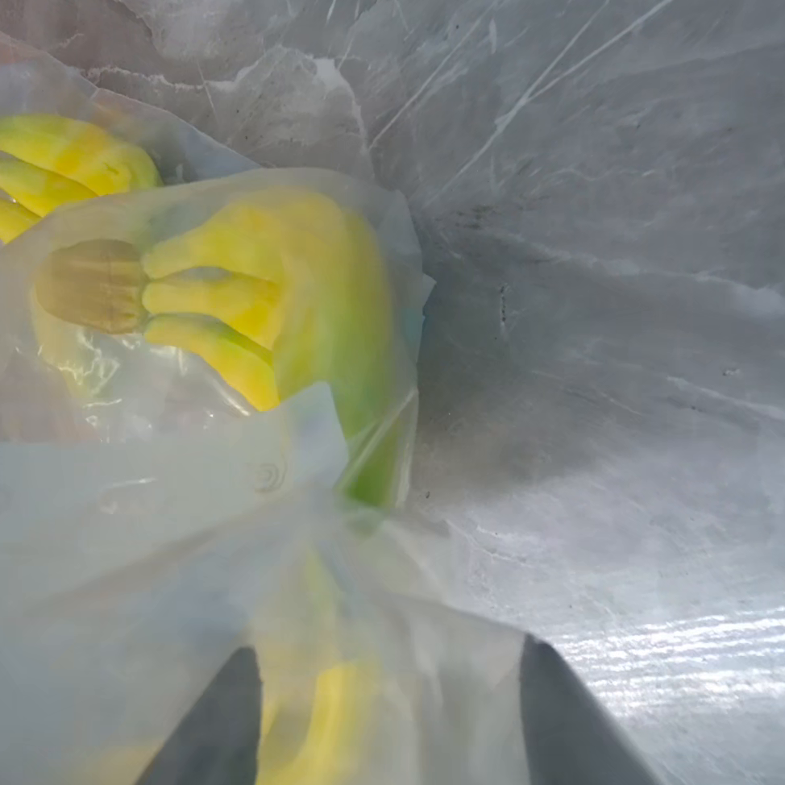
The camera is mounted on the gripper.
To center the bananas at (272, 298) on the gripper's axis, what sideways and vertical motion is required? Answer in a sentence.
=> The gripper should go 1.5 inches to the left and 1.2 inches up.
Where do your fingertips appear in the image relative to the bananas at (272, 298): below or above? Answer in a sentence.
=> In the image, the fingertips are below the bananas at (272, 298).
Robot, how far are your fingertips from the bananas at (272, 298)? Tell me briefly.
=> 4.4 inches, roughly.
